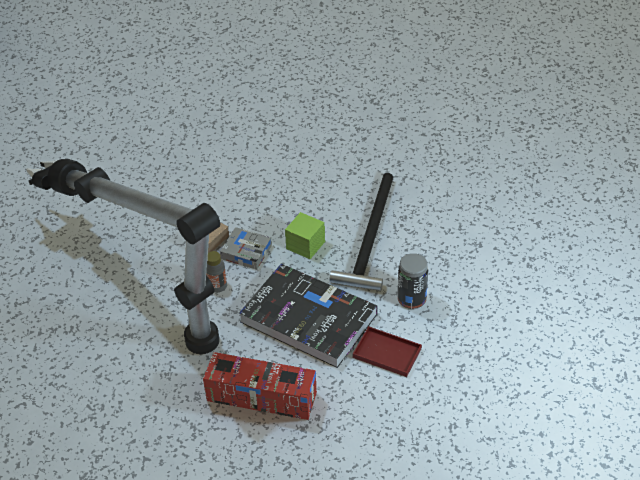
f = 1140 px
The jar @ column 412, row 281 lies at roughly 2.3 metres from the camera.
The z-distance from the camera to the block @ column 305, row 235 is 2.4 metres.
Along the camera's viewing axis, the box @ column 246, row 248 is 2.5 metres out.
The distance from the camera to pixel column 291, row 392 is 2.1 metres.
